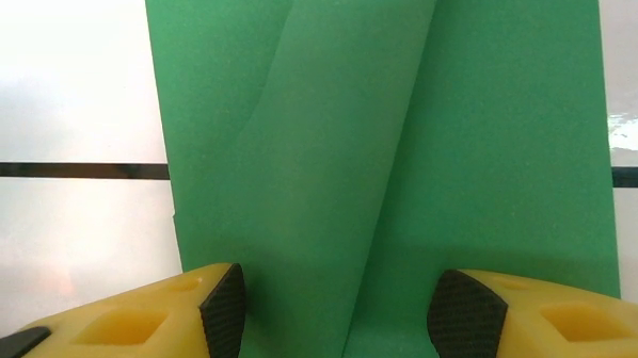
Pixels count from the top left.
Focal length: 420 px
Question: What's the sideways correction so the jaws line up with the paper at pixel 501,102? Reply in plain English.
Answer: Taken left-right from the claw, the paper at pixel 501,102 is located 0.027 meters to the right.

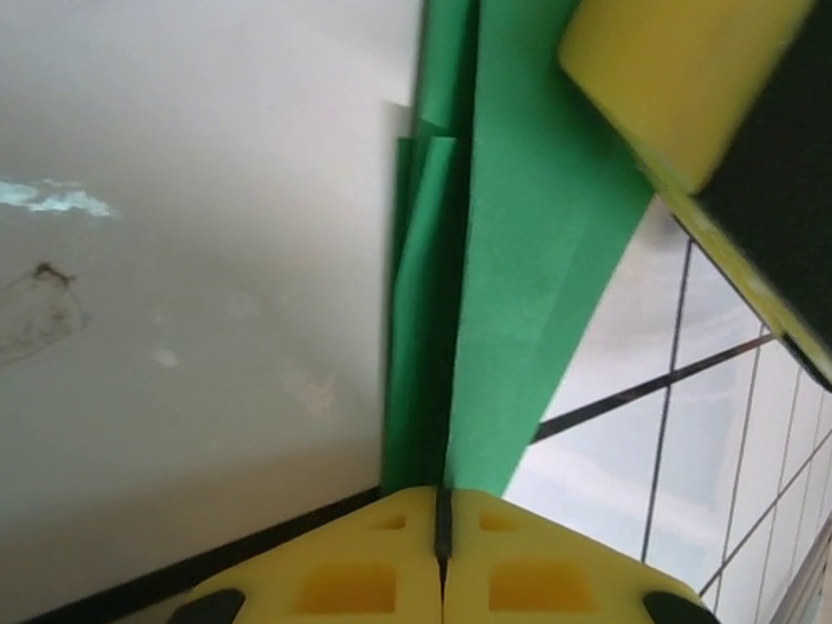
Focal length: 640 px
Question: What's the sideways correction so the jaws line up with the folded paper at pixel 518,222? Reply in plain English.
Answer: Taken left-right from the claw, the folded paper at pixel 518,222 is located 0.012 meters to the right.

